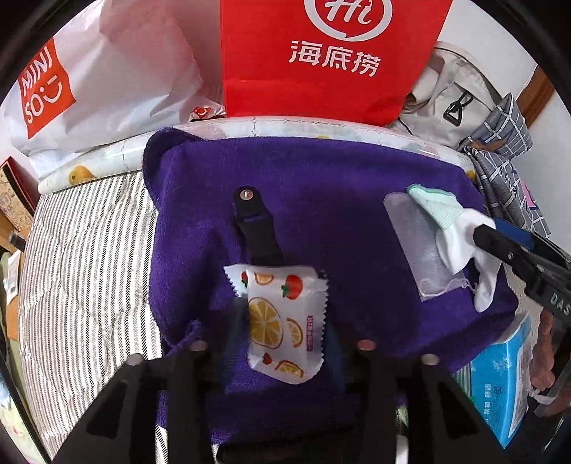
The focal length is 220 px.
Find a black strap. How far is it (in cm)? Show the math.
Location: (255, 228)
Endpoints: (239, 233), (273, 223)
Size in the image = √((273 - 239)² + (233 - 223)²) = 35 px
Physical size ≈ 2.7 cm
Depth = focal length × physical size / size in the image = 220 × 2.7 / 35 = 17.0 cm
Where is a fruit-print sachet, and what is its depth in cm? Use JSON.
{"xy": [282, 318], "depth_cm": 10.6}
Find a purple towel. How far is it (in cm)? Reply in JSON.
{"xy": [356, 200], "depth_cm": 18.6}
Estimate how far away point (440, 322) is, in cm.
15.1
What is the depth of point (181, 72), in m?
0.149
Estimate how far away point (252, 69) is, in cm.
16.3
